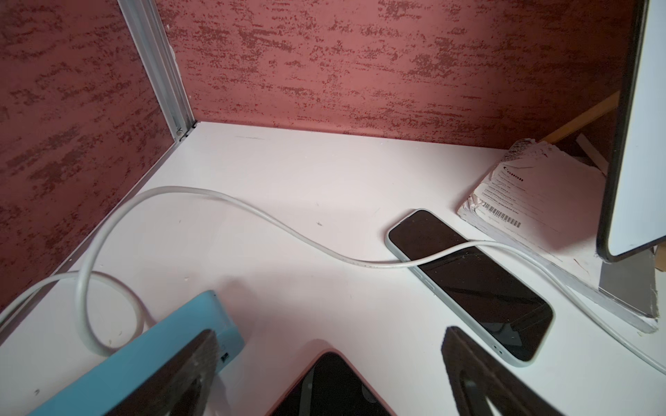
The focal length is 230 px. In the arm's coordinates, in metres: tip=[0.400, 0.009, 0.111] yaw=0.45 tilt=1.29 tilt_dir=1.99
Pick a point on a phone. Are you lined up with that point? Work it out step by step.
Phone: at (505, 312)
Going straight down, the gripper lands at: (319, 392)
Gap right in the image ≈ 0.160 m
Gap up in the image ≈ 0.054 m
Image right, in the arm's axes = (cos(yaw), sin(yaw)) = (cos(0.45), sin(0.45)) = (0.900, 0.435)
Image up, in the arm's axes = (-sin(yaw), cos(yaw)) = (-0.435, 0.900)
Move = gap right × image right + gap up × image up = 0.160 × (0.900, 0.435) + 0.054 × (-0.435, 0.900) = (0.121, 0.118) m
Goal = tip + move = (0.400, 0.009) + (0.121, 0.118) = (0.521, 0.127) m
Length of the move = √(0.121² + 0.118²) = 0.169 m
Lined up (within 0.02 m)? 0.169 ≥ 0.02, so no
